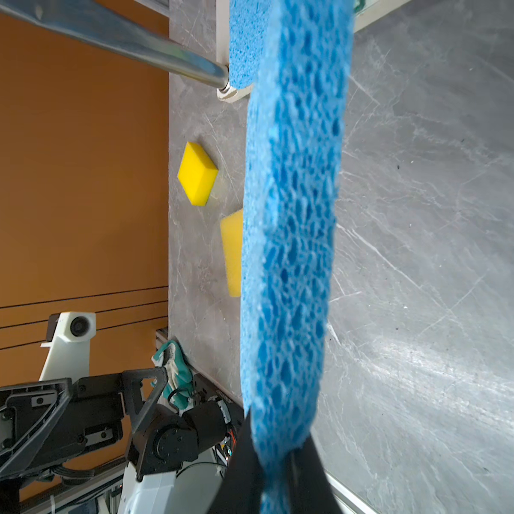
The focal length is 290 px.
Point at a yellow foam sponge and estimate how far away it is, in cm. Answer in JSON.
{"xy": [231, 223], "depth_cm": 42.1}
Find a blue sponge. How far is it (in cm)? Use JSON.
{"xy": [299, 93], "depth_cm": 5.9}
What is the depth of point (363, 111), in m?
0.289
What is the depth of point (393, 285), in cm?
27.1
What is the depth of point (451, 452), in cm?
24.0
